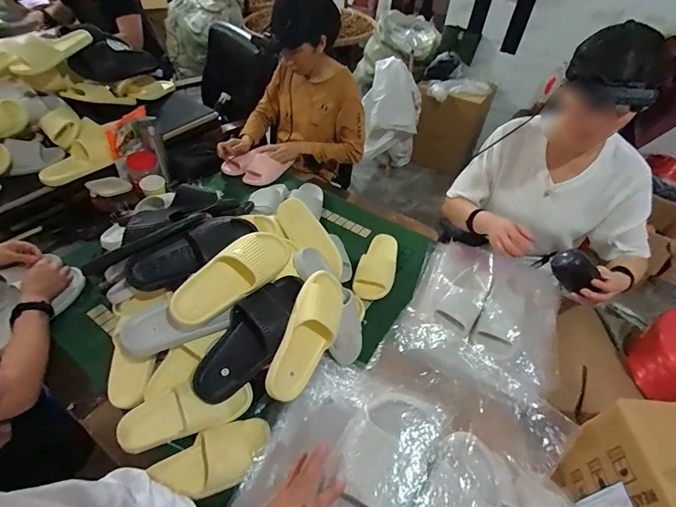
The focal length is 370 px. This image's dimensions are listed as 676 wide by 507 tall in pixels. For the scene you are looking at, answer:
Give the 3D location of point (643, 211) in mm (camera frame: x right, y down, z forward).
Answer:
(746, -102, 900)

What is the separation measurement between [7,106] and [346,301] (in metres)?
1.028

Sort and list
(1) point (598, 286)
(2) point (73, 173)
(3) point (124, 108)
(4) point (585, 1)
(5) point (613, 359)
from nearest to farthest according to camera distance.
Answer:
(1) point (598, 286), (5) point (613, 359), (2) point (73, 173), (3) point (124, 108), (4) point (585, 1)

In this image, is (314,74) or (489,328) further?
(314,74)

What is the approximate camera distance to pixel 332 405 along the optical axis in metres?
0.735

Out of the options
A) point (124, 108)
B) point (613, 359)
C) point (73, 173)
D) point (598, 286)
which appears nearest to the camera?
point (598, 286)

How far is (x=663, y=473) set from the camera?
50.3 centimetres

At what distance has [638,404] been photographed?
57.4cm

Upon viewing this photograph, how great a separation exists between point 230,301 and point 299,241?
12.05 inches

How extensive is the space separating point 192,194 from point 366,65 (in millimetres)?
1789

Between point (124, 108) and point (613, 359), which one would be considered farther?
point (124, 108)

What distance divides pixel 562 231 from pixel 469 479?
774 millimetres

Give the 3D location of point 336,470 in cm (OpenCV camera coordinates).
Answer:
(-0.2, 28.2, 47.8)

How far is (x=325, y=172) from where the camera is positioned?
1.477 metres

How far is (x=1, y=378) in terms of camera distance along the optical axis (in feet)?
2.164

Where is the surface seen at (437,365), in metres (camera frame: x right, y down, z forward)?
(0.219, 0.247, 0.811)

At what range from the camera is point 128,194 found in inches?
42.95

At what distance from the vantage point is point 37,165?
1061mm

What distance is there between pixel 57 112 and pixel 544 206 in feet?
4.642

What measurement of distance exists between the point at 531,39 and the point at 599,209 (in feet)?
4.880

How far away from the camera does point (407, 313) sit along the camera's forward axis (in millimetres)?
559

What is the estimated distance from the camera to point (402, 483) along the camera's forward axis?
458mm

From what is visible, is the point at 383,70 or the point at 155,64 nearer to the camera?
the point at 155,64
